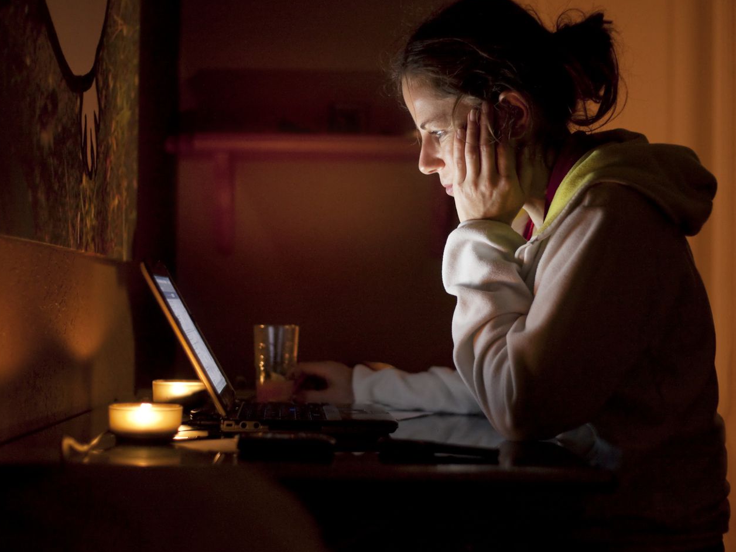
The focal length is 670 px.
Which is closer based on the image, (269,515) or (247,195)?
(269,515)

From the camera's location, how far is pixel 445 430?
41.8 inches

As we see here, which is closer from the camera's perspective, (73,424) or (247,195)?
(73,424)

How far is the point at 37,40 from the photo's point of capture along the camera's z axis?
2.89 feet

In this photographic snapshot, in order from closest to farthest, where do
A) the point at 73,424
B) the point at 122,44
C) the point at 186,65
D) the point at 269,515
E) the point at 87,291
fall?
the point at 269,515 < the point at 73,424 < the point at 87,291 < the point at 122,44 < the point at 186,65

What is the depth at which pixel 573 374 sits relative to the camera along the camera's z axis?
83cm

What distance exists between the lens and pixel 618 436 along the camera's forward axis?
899 mm

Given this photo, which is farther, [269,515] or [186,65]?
[186,65]

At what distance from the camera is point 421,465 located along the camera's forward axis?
71cm

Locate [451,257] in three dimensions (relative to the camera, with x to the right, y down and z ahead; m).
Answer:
(0.13, -0.03, 1.09)

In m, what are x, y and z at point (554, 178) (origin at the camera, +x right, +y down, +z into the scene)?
(0.31, -0.17, 1.14)

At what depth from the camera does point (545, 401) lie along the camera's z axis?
0.84m

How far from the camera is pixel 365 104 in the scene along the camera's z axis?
2039 mm

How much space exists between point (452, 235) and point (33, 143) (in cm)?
64

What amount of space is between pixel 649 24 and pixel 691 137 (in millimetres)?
400

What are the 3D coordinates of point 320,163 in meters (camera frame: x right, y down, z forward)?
(-0.14, -0.34, 2.04)

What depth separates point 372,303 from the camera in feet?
6.68

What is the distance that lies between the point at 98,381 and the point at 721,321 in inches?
75.0

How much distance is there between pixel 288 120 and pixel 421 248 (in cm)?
55

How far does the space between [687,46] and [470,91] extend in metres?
1.47

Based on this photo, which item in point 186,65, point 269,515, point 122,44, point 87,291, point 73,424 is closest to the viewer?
point 269,515

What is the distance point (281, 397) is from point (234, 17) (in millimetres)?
1219

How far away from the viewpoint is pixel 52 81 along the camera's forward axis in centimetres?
95
